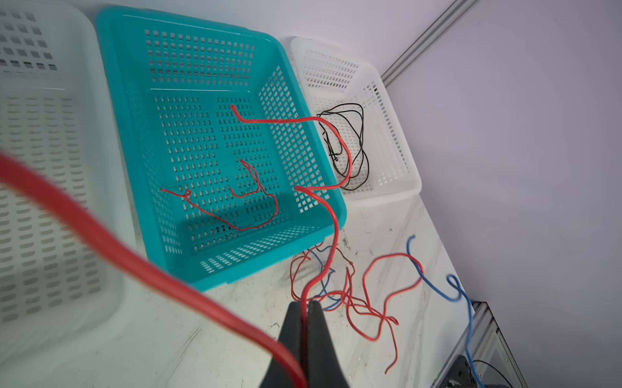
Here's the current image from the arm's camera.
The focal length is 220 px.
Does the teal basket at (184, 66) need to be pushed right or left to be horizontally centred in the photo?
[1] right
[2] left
1
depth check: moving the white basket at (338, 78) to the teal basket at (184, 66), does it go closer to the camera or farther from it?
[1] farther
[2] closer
2
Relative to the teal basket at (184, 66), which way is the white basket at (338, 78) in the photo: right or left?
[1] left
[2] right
2
